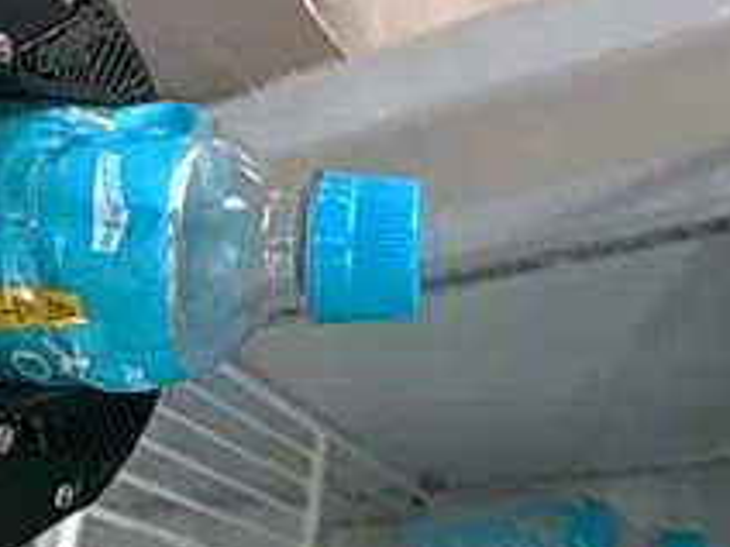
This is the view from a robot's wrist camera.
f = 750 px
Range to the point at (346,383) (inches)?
That's 16.2 in.
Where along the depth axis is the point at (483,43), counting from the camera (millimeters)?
Somewhere near 234 mm.
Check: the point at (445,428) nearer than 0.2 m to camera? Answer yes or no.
No
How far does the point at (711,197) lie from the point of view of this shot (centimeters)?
Looks like 25.5 cm.
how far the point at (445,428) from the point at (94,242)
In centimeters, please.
About 35.7 cm.
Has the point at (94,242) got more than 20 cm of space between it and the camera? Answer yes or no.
No
